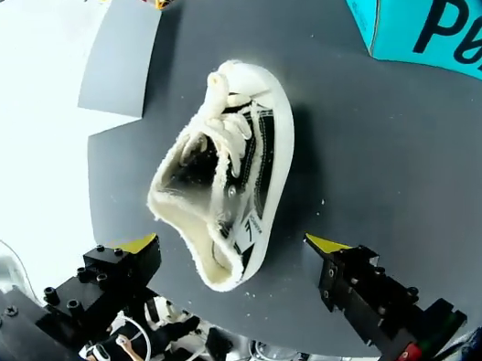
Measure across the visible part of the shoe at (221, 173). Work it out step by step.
Actual size ≈ 12.0 cm
Endpoints: (165, 158), (282, 191)
Size in pixels = √((282 - 165)² + (191 - 158)²) = 122 px
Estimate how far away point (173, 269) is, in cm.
31.1
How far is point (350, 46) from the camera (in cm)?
15.7
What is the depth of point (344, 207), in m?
0.174
